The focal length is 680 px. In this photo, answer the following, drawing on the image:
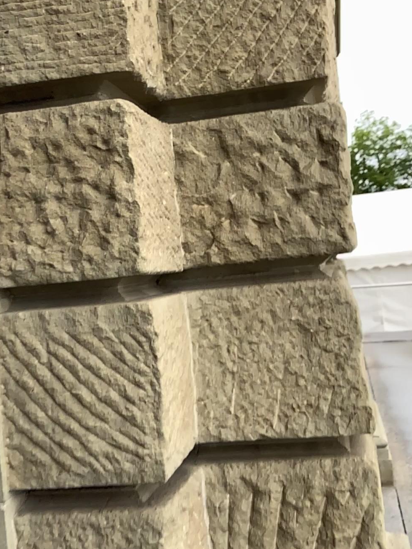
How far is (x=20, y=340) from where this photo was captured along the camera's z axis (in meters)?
1.71

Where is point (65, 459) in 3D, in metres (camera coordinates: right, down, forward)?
(-0.35, 0.46, 1.70)

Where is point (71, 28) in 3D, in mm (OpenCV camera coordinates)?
(-339, -621, 1682)

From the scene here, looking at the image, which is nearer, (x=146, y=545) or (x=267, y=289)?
(x=146, y=545)

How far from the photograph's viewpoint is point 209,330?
199cm

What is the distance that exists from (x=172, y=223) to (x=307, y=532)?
37.7 inches

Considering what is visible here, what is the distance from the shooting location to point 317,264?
1.96m

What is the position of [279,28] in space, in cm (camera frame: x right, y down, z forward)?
(21, -71, 191)

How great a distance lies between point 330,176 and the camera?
1.90m

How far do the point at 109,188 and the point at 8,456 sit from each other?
2.37 ft

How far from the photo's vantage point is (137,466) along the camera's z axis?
5.44ft

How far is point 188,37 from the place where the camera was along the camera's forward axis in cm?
196

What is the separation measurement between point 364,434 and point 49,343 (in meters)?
0.91

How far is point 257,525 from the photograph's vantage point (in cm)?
197

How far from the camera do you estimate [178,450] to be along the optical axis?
1839mm

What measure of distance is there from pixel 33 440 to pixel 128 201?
65 cm

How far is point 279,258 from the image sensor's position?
1.94m

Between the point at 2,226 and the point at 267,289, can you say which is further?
the point at 267,289

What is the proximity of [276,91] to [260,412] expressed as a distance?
947 mm

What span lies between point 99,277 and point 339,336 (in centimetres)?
70
